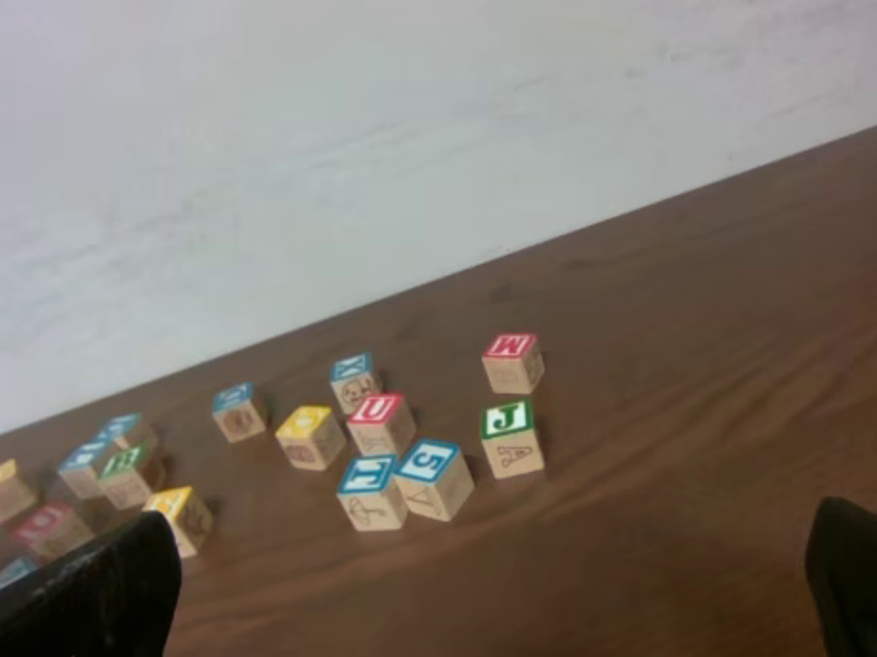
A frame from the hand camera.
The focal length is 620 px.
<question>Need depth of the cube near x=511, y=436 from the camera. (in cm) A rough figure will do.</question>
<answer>34 cm.</answer>
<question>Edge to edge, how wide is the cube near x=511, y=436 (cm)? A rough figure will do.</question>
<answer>3 cm.</answer>
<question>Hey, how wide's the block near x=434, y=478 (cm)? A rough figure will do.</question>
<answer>4 cm.</answer>
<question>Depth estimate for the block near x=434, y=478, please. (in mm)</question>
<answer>328 mm.</answer>
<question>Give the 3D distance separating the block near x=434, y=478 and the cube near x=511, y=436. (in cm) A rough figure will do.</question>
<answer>5 cm.</answer>
